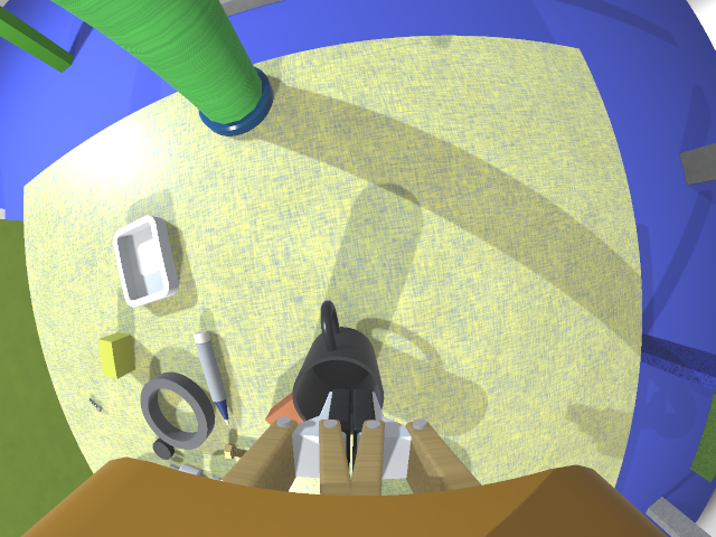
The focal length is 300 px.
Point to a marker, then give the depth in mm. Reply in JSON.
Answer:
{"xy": [212, 371], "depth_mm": 301}

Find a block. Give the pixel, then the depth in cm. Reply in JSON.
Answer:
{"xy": [116, 355], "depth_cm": 28.2}

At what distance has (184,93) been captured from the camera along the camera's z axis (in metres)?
0.210

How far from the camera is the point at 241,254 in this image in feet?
1.026

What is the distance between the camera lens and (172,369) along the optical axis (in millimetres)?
317

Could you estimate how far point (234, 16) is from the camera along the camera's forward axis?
866 mm

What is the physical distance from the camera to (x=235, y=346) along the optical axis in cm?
31.7

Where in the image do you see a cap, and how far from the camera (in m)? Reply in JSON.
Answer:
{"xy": [162, 449], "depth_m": 0.310}

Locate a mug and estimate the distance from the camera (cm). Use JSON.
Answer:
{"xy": [336, 370], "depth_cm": 31.6}

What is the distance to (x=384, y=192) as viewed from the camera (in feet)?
1.025

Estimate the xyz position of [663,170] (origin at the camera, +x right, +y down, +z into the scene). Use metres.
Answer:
(1.548, -0.495, 0.920)

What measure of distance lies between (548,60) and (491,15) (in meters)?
1.002

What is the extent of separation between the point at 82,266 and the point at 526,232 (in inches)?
23.34

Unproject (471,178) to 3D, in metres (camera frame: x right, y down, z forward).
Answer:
(0.127, -0.100, 0.313)

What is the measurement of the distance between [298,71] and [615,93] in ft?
5.074

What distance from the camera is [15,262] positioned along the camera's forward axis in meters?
0.393

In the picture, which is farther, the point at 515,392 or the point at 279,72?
the point at 515,392

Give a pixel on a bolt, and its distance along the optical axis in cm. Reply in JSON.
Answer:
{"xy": [233, 451], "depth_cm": 30.9}

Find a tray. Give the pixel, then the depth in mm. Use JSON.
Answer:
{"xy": [144, 261], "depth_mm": 308}

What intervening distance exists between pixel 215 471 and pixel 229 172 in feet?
1.290

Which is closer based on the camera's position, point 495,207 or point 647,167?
point 495,207

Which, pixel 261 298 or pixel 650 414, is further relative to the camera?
pixel 650 414

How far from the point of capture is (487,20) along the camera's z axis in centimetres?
88.2
